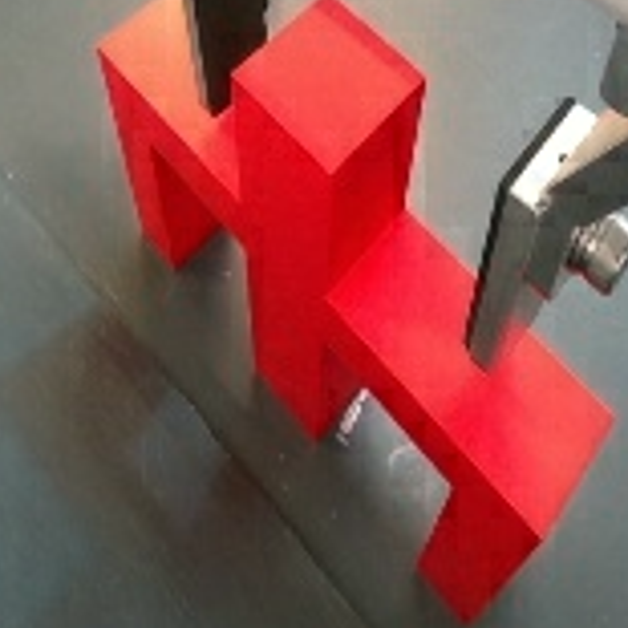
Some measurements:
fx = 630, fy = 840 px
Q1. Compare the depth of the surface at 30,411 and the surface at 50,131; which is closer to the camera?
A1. The surface at 30,411.

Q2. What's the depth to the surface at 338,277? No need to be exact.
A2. About 153 mm.

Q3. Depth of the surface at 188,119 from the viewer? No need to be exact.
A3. About 173 mm.

